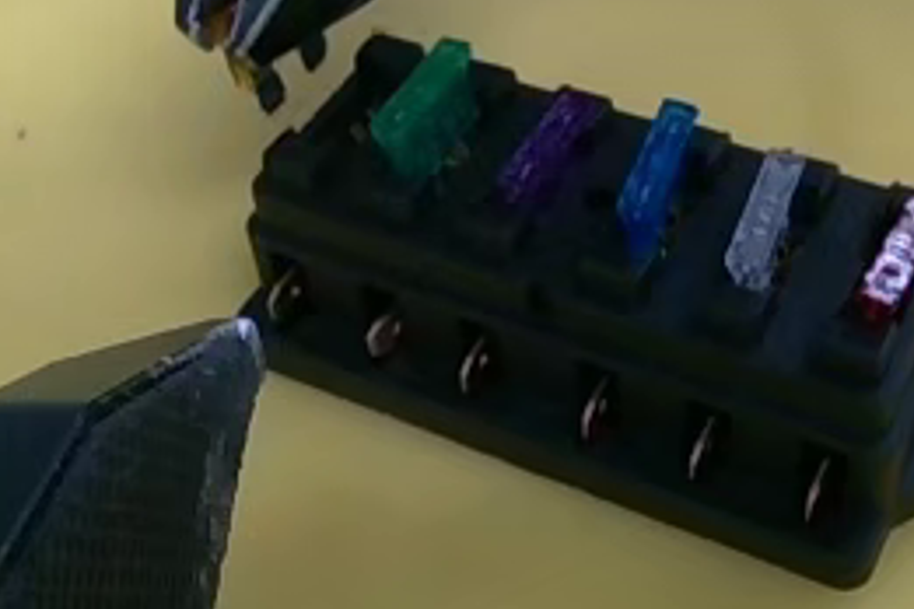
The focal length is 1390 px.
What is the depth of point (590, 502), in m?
0.183
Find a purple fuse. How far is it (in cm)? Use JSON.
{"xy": [537, 162], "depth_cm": 17.7}
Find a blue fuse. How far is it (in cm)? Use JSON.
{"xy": [646, 204], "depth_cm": 16.8}
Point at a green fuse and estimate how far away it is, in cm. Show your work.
Pixel: (428, 117)
Endpoints: (390, 162), (468, 72)
Size in pixels = √((468 − 390)² + (162 − 72)²) = 119 px
Real size ≈ 1.6 cm
Depth = focal length × real size / size in pixels = 1390 × 1.6 / 119 = 18.7 cm
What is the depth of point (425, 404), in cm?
18.5
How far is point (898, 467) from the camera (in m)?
0.165
